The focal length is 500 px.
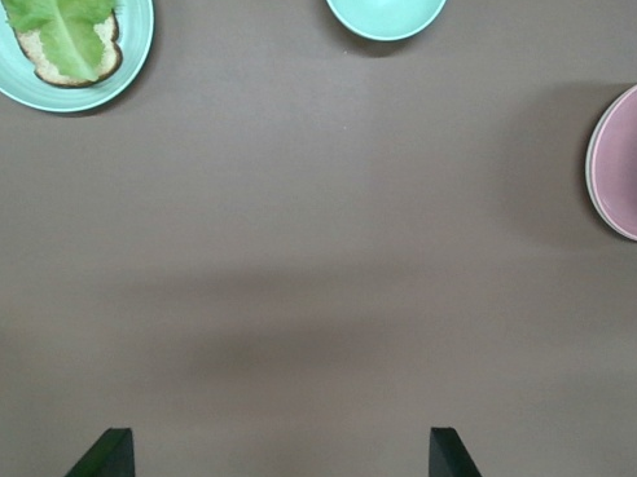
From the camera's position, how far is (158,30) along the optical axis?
1.792 feet

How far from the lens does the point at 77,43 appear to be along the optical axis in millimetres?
502

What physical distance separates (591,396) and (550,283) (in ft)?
0.560

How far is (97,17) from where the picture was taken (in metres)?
0.520

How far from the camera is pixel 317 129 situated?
1.892ft

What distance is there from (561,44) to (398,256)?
309mm

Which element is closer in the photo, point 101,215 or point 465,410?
point 101,215

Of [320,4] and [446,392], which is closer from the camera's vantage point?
[320,4]

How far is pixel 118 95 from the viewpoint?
55.5cm

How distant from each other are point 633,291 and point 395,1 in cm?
46.6

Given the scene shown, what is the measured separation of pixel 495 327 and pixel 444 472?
1.773 ft

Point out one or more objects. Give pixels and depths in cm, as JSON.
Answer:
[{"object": "plates", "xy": [635, 158], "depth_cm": 60.3}]

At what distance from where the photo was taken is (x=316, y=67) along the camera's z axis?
566mm

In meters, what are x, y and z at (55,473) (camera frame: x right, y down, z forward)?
(-0.332, 0.297, 0.618)

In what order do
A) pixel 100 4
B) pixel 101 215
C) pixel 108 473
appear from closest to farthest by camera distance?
pixel 108 473 < pixel 100 4 < pixel 101 215

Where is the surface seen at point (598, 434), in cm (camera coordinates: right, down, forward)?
(37.9, 26.7, 67.0)

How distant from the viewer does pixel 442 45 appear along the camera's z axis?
1.880 ft

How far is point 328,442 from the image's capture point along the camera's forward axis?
64.0 cm
